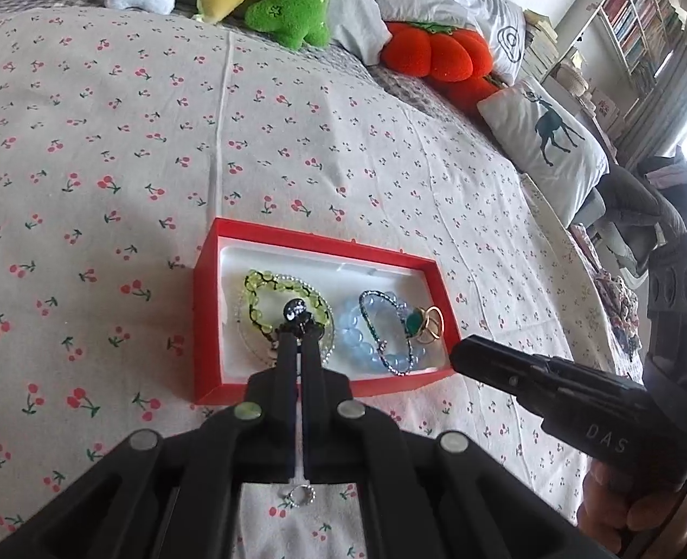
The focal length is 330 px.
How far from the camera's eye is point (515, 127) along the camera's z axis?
28.46 inches

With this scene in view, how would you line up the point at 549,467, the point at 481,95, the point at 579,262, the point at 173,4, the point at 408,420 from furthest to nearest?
the point at 481,95 > the point at 579,262 > the point at 173,4 > the point at 549,467 > the point at 408,420

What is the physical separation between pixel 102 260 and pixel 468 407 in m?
0.31

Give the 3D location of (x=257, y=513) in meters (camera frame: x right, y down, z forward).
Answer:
(-0.043, 0.132, 0.149)

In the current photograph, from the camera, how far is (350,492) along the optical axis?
185 mm

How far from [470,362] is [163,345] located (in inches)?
6.61

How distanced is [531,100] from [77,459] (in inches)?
42.50

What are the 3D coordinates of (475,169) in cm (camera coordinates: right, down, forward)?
(23.3, -18.5, 52.6)

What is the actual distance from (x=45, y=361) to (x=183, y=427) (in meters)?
0.09

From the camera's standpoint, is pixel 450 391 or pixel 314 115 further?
pixel 314 115

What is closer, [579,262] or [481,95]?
[579,262]

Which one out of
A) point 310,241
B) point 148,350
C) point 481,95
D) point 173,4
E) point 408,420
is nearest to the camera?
point 148,350

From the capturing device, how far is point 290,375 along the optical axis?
0.09 metres

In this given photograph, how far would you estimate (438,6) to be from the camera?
0.66 meters

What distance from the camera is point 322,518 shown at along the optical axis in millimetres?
168

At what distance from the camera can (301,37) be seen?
460 millimetres

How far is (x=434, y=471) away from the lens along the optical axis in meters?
0.07

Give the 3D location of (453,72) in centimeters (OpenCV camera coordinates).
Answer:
(28.9, -49.5, 67.6)

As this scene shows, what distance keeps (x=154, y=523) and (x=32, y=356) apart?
0.14 metres

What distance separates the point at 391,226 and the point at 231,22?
0.45 m

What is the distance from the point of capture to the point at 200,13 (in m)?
0.36

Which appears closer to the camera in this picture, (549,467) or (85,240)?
(85,240)

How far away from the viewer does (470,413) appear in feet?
0.90
